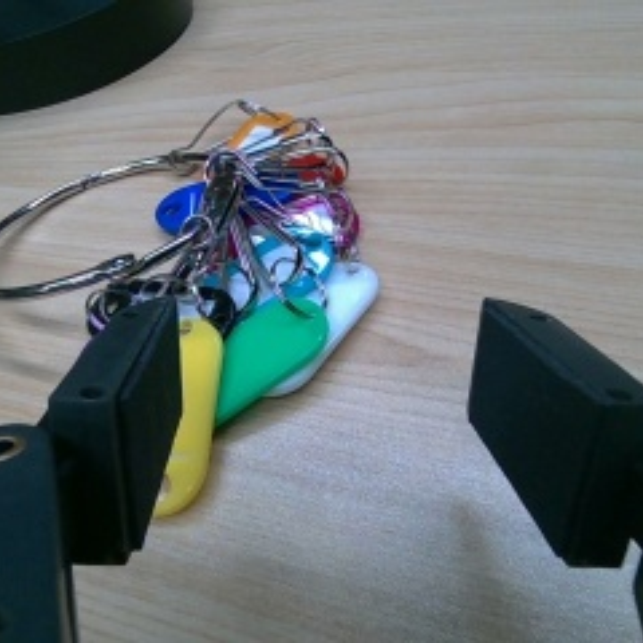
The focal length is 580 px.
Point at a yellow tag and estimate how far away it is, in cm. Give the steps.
Pixel: (199, 341)
Endpoints: (179, 510), (204, 322)
Apparent size = √((204 − 179)² + (510 − 322)²) = 190 px
Actual size ≈ 4.4 cm
Depth = focal length × actual size / apparent size = 580 × 4.4 / 190 = 13.4 cm
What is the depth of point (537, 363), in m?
0.080
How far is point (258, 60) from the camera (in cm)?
25.6
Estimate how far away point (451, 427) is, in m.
0.130
